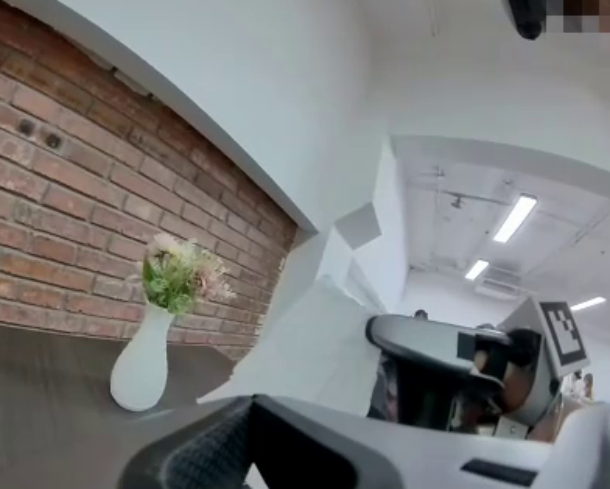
How far away from the viewer does the spot at pixel [361, 200] sit? Answer in metres.

1.193

Looking at this photo, what's the depth of the spot at pixel [346, 162]? Answer in metres.

1.299

How far into the scene is the pale sheet at [326, 309], counting from the camera? Answer in metres.

0.186

When you look at this picture and think about how far things are from the camera, which would you say is nearer, the spot at pixel [282, 102] or the spot at pixel [137, 214]?

spot at pixel [137, 214]

How far off is the spot at pixel [271, 168] from whoever took this picture? Answer in metres.

0.822

As seen in the photo, which lies farther from the camera: the spot at pixel [420, 295] or the spot at pixel [201, 335]?

spot at pixel [420, 295]

Distance between the pale sheet at [326, 309] and the spot at pixel [282, 102] please
Answer in metres.

0.855

